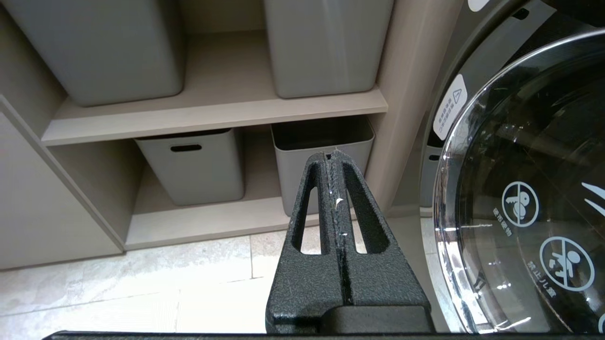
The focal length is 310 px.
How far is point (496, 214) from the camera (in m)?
0.39
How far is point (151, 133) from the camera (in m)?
0.63
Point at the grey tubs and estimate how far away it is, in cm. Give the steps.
Pixel: (194, 163)
Opposite edges: (154, 172), (241, 163)
Span in pixels = sqrt((241 - 154)^2 + (172 - 163)^2) = 87 px
Physical span: about 24.0 cm
Depth = focal length * physical span / span in pixels = 310 * 24.0 / 87 = 85.5 cm
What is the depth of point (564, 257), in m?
0.31
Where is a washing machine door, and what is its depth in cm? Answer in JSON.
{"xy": [524, 189], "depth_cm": 34.8}
